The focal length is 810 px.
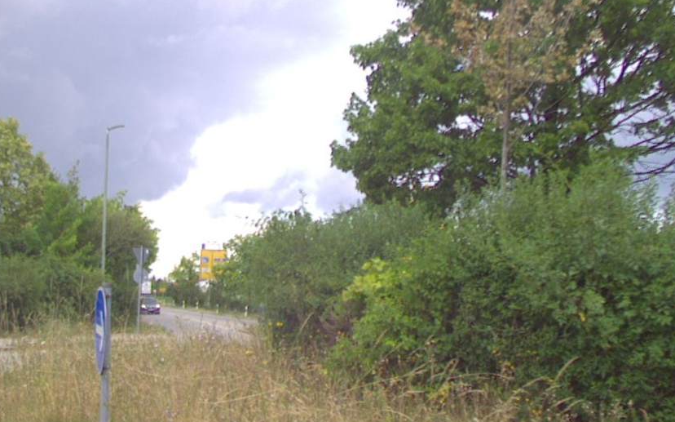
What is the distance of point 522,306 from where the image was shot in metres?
5.80

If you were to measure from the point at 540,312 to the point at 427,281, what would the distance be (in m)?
1.04

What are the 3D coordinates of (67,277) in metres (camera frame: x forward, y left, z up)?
(28.76, 9.93, -2.37)

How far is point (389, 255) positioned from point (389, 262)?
0.36 meters

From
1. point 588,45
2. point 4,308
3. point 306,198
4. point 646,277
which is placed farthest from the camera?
point 4,308

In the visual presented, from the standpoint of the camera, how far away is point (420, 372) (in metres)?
6.50

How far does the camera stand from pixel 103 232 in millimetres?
38544

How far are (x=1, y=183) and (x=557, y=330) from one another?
3273 centimetres

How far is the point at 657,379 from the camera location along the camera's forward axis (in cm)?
514

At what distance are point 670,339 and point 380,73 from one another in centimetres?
1177

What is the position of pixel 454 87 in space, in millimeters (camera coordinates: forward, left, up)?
(13089, -1728, 1832)

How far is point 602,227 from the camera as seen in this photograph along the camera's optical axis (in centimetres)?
561

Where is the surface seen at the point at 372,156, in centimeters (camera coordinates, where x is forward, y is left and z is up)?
(1522, -58, 96)

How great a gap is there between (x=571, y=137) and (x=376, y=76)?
5.13 meters

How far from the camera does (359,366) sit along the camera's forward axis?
6999mm

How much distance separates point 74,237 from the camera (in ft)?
103

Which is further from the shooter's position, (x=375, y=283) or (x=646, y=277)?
(x=375, y=283)

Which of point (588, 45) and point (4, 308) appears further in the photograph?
point (4, 308)

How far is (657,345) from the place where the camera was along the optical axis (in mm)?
5163

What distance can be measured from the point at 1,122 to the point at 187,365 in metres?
31.0

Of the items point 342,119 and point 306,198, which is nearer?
point 306,198

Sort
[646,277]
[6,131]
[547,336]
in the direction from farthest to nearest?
[6,131], [547,336], [646,277]

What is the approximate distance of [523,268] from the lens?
6037 millimetres
